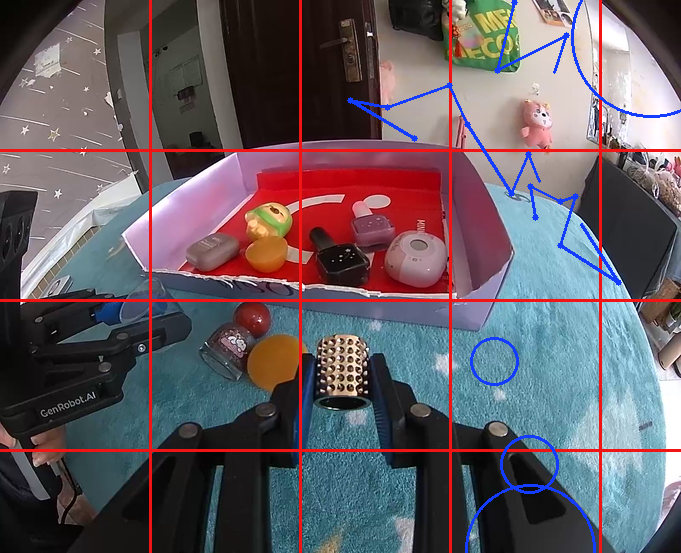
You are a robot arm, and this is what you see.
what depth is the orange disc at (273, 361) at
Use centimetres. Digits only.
14.0
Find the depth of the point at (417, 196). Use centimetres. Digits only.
28.2
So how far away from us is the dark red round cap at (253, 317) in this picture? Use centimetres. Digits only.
16.0
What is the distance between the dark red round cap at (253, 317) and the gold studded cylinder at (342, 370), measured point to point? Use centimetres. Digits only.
8.0
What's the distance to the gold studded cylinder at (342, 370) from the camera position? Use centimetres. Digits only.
10.6
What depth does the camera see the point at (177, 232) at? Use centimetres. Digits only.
24.9
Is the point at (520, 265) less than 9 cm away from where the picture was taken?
no
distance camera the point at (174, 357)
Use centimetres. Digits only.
16.4
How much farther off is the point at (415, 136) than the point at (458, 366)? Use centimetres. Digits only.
86.3
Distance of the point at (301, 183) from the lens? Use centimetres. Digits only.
32.3
